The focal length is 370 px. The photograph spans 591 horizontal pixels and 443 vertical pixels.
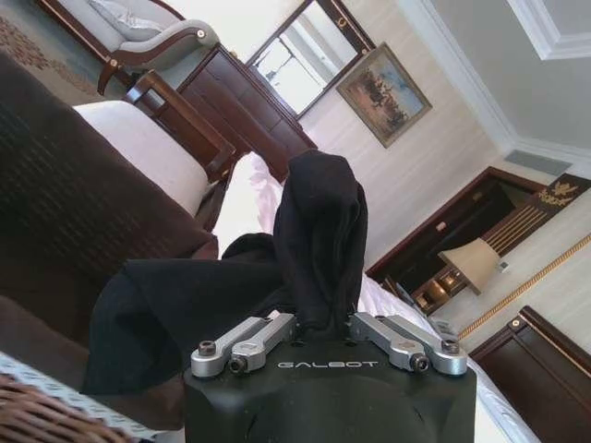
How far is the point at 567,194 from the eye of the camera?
290.0 centimetres

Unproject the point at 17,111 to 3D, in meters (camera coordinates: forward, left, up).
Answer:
(0.437, 0.337, 0.139)

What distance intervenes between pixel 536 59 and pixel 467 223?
175.1 centimetres

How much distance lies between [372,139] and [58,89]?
2.675m

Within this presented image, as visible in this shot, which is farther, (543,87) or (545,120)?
(545,120)

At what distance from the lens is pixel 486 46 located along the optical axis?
305.5cm

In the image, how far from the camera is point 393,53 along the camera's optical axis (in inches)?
133.61

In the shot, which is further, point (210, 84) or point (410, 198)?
point (410, 198)

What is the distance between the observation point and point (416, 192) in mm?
3935

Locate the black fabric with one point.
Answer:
[319,221]

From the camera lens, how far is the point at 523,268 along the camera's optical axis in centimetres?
276.1

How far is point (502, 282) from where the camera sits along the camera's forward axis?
2.796 m

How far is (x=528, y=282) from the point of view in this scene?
2.636 m

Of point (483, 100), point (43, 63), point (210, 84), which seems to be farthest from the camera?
point (483, 100)

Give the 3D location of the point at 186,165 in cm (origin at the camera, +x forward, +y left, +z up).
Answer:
(143.1, 42.9, 23.9)

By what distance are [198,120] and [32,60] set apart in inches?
49.85

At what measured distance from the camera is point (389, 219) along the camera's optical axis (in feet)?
13.171

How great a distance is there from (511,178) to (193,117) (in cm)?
319.2
